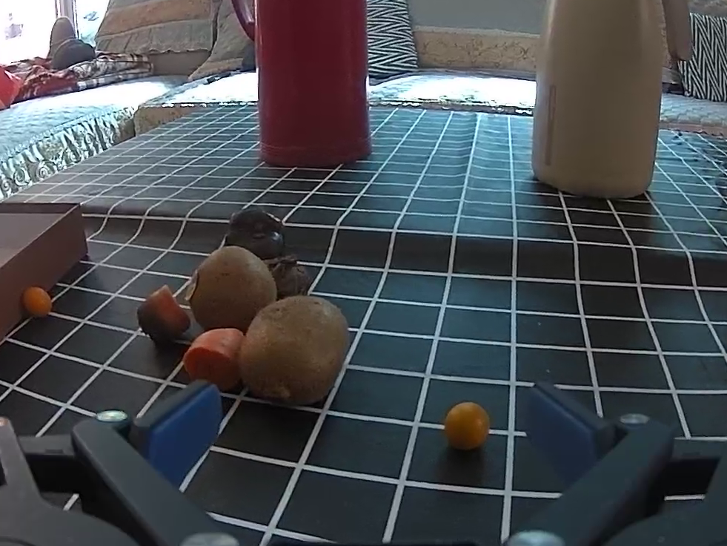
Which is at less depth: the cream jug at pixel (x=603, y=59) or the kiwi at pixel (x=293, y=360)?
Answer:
kiwi
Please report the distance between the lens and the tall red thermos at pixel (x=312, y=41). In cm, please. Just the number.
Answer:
55.8
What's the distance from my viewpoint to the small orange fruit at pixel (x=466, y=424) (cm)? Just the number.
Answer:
24.0
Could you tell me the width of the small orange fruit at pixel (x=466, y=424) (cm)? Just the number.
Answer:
2.1
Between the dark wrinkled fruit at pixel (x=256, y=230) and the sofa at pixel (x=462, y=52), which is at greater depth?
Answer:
sofa
